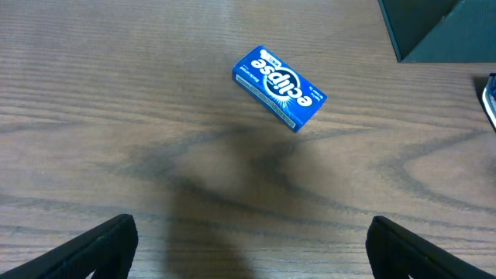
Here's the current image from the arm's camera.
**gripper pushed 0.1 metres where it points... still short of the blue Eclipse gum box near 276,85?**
yes

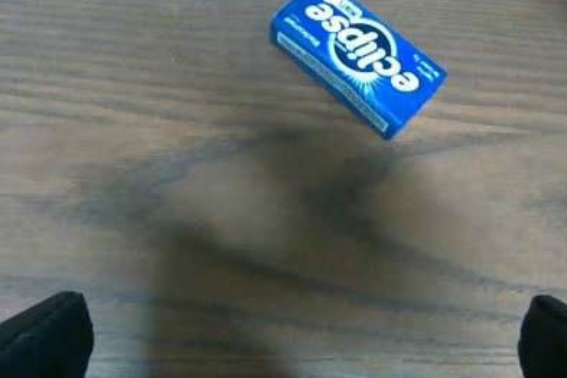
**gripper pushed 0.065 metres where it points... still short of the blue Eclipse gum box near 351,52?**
yes

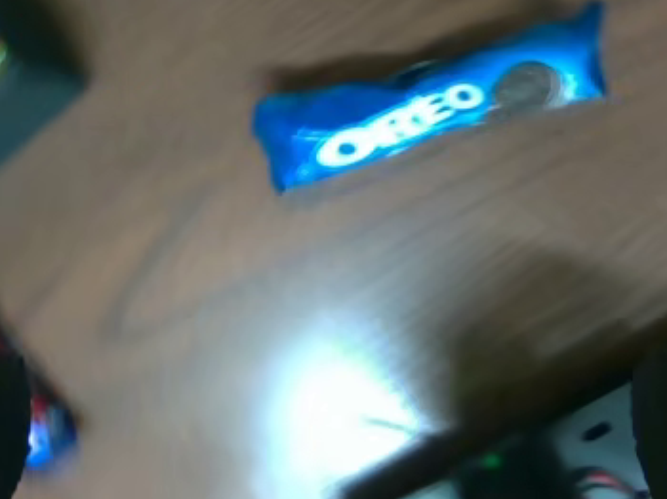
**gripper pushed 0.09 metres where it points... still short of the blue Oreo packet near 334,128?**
yes

